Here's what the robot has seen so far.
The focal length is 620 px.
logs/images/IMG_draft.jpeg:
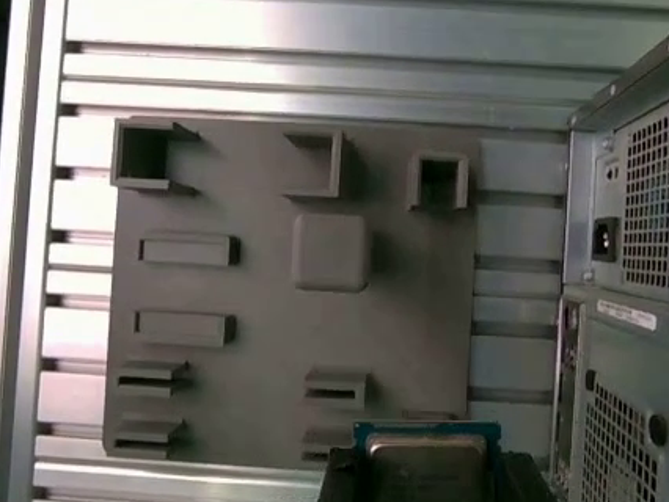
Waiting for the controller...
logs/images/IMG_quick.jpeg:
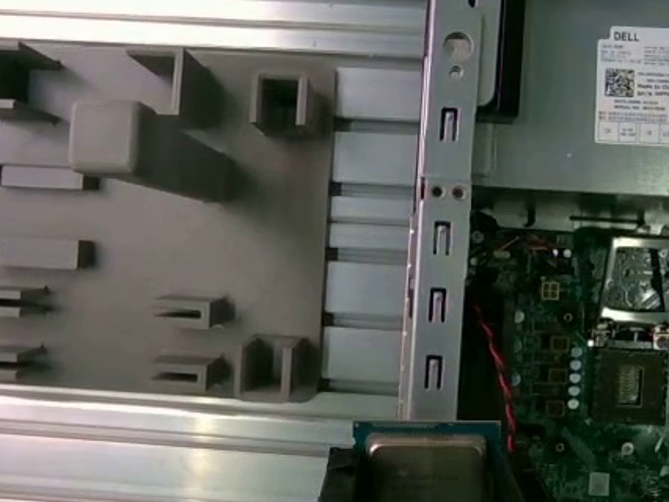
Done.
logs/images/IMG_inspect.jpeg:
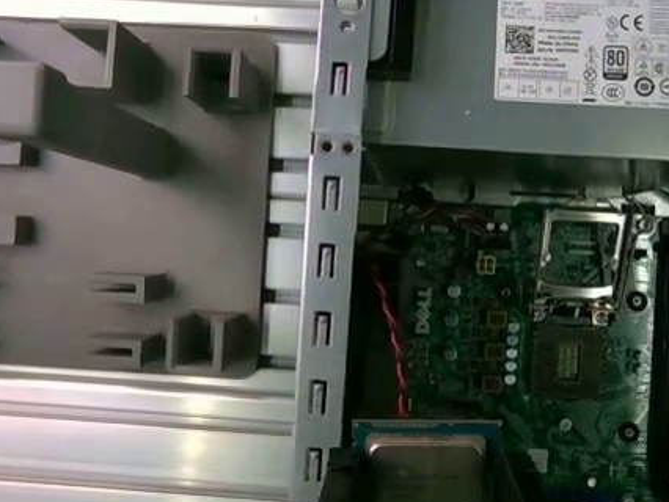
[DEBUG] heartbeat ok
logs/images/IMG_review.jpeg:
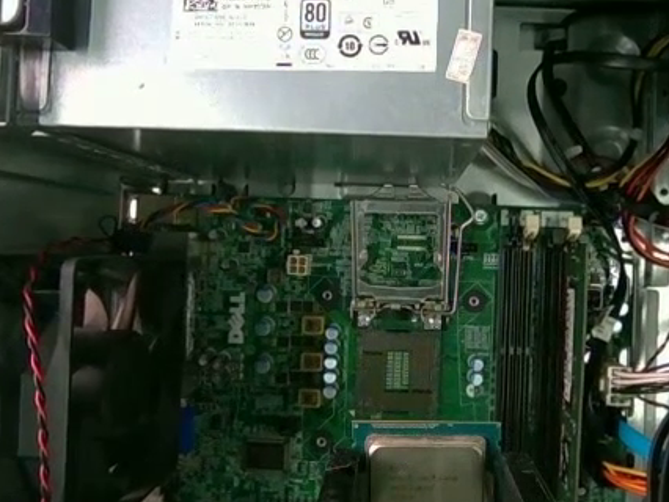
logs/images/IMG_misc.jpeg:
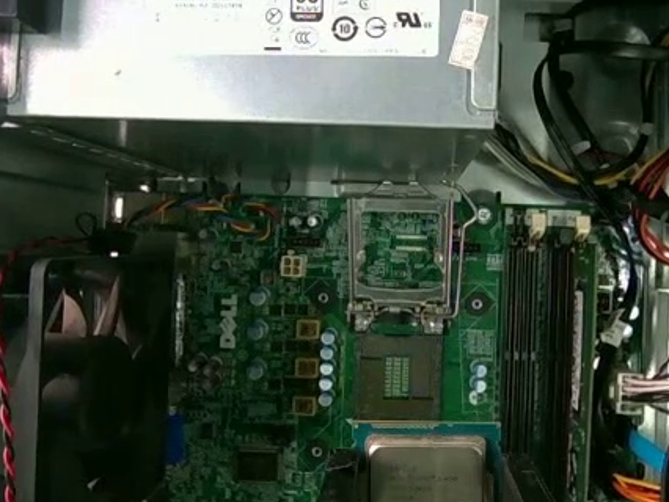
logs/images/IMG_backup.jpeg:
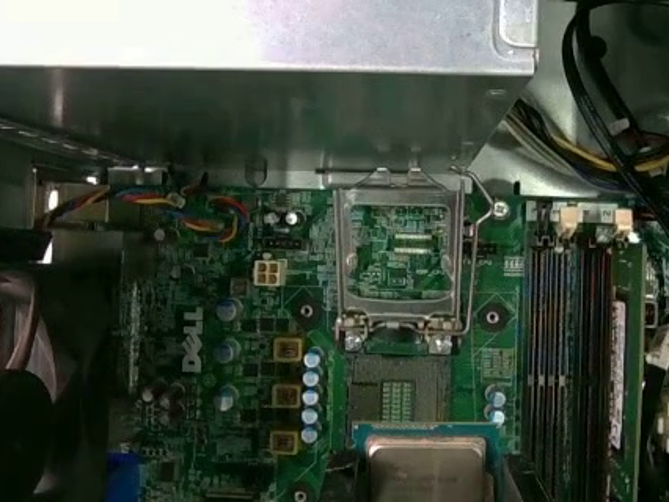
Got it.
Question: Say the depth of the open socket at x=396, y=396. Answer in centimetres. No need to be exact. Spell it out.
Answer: Twenty-five centimetres

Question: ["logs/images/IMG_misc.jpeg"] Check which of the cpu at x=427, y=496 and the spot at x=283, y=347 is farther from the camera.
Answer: The spot at x=283, y=347

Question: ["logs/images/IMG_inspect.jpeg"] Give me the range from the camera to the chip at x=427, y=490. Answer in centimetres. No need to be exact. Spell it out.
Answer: Fifteen centimetres

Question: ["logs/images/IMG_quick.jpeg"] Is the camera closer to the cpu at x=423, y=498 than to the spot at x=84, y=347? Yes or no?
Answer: Yes

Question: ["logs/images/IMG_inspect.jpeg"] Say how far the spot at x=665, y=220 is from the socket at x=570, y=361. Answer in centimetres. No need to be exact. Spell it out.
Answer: Ten centimetres

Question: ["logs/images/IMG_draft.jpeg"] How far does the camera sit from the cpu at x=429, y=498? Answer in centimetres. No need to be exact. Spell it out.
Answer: Fifteen centimetres

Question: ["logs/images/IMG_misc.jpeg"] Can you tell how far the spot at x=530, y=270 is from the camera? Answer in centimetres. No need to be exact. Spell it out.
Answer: Twenty-nine centimetres

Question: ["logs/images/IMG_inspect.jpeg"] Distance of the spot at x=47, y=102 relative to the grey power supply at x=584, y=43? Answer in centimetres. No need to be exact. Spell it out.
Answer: Twenty centimetres

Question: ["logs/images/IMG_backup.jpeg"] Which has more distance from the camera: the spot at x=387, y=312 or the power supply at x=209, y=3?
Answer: The spot at x=387, y=312

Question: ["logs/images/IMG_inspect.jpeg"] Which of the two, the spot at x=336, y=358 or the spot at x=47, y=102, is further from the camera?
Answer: The spot at x=47, y=102

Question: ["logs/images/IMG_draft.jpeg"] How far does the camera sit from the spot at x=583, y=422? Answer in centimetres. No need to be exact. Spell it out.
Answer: Thirty centimetres

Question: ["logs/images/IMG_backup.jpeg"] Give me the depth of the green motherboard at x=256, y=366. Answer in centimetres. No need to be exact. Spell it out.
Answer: Twenty-six centimetres

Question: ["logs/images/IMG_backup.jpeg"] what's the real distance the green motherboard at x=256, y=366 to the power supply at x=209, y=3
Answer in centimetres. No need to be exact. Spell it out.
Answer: Seventeen centimetres

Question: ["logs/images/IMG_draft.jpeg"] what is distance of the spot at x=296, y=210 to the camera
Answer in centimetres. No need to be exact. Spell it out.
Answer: Thirty-eight centimetres

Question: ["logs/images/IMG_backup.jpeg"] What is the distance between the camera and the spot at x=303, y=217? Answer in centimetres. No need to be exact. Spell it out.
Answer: Twenty-five centimetres

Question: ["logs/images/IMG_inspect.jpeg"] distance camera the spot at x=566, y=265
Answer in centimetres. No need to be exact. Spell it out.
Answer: Thirty-four centimetres

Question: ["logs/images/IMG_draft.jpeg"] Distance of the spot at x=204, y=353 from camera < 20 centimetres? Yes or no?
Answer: No

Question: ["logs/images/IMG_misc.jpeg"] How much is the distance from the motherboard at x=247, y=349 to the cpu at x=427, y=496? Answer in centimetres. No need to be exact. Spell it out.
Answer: Seventeen centimetres

